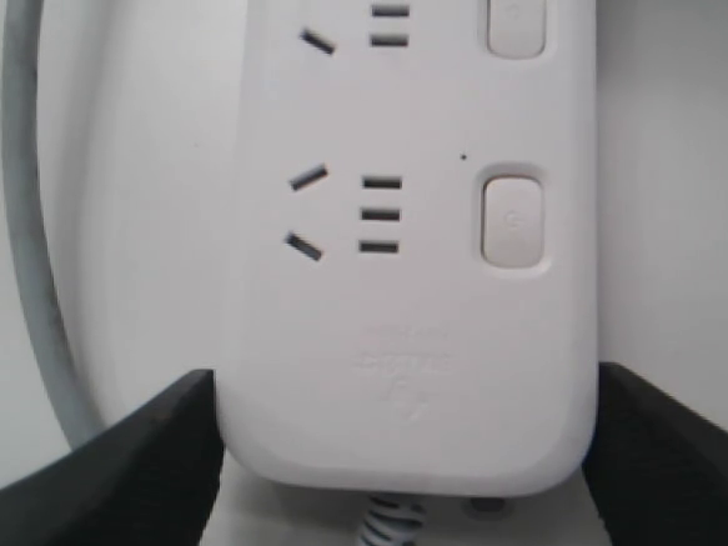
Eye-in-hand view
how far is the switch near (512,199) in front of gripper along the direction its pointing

~1.0 centimeters.

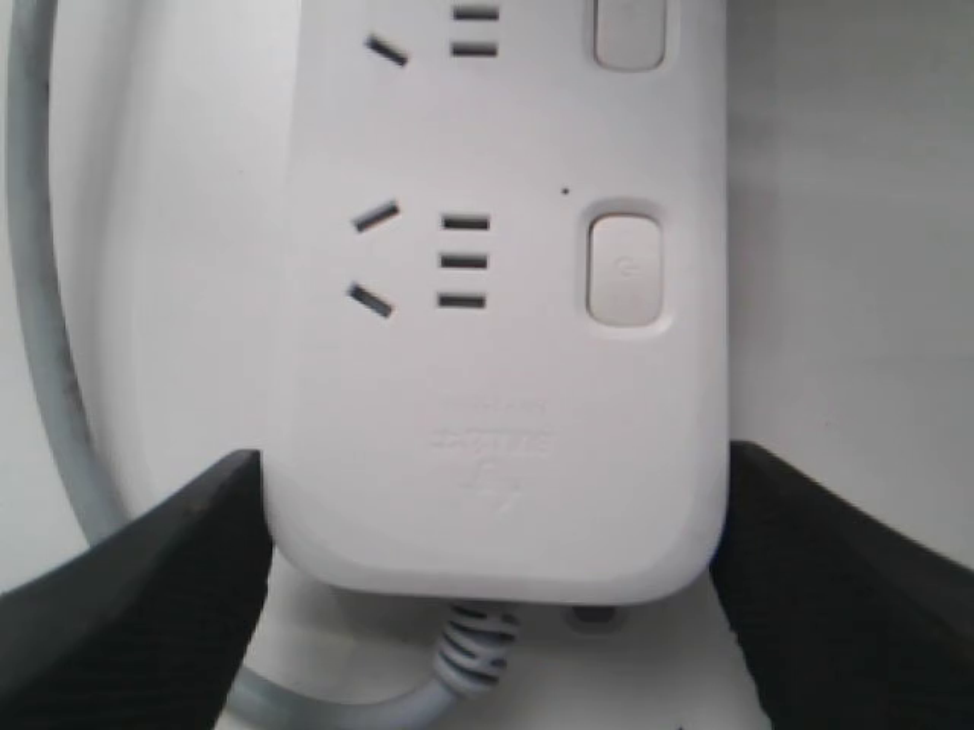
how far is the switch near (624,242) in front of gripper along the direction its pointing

~1.0 centimeters.

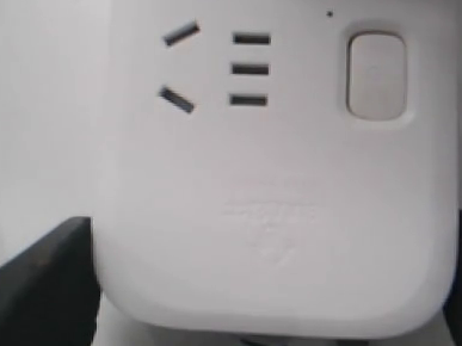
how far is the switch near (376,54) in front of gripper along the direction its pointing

~1.0 centimeters.

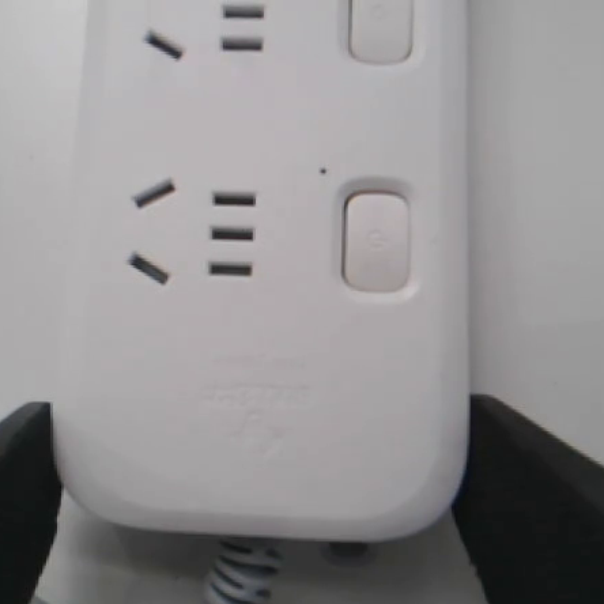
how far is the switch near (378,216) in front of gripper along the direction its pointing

~1.0 centimeters.

